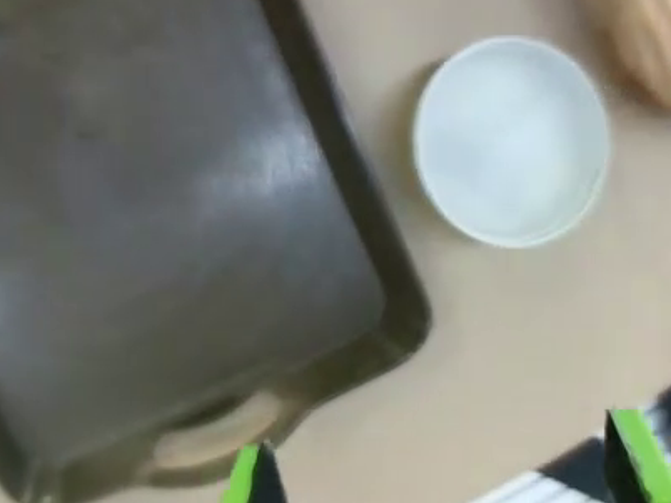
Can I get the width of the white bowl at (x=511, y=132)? 10.9 centimetres
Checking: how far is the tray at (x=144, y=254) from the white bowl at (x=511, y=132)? 21.5 centimetres
